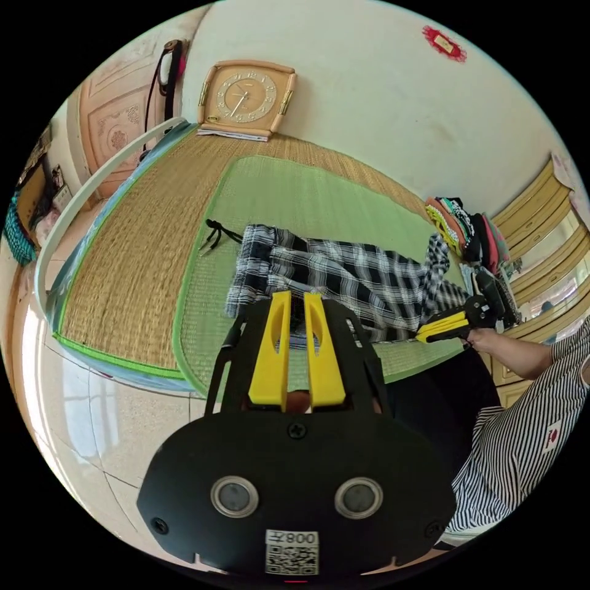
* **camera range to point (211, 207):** 33 centimeters
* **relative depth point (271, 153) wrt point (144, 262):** 26 centimeters
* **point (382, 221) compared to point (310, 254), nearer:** point (310, 254)
